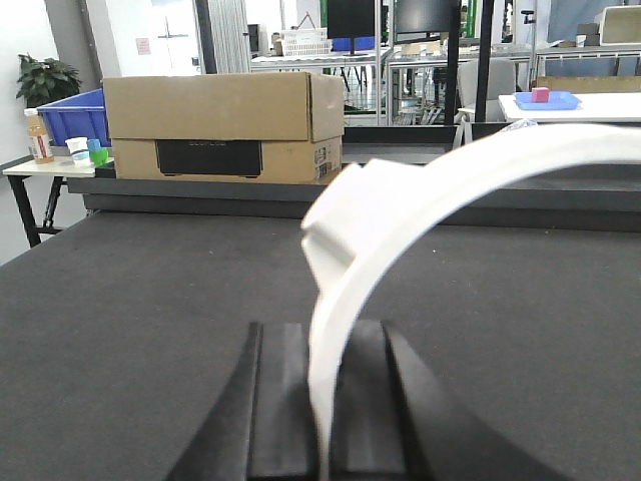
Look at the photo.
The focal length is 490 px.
Is the spot at (587, 271) or the white curved PVC pipe at (421, 189) the nearer one?
white curved PVC pipe at (421, 189)
How far away from the viewer does the spot at (635, 389) sit? I need it in metres.
0.525
What's the distance from my viewpoint to the spot at (201, 303)? I need it in metres.
0.741
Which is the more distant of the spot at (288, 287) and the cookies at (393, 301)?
Not in view
